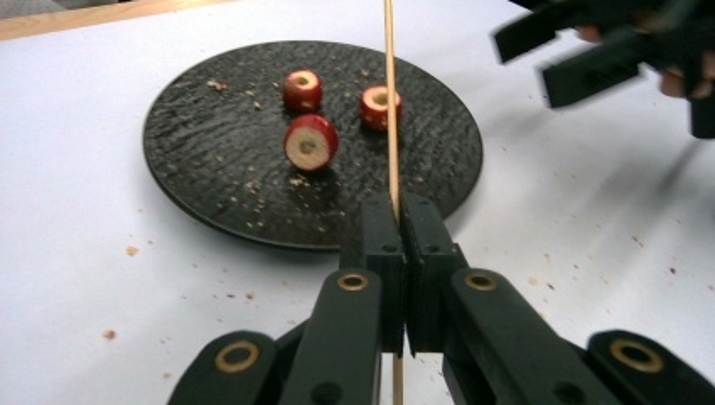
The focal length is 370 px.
The z-distance from the camera to pixel <37, 363> is 143 millimeters.
The estimated depth of pixel <176, 164> from the camera is 196 millimeters.
From where the picture was taken, pixel <375, 255> is about 78 millimeters away.
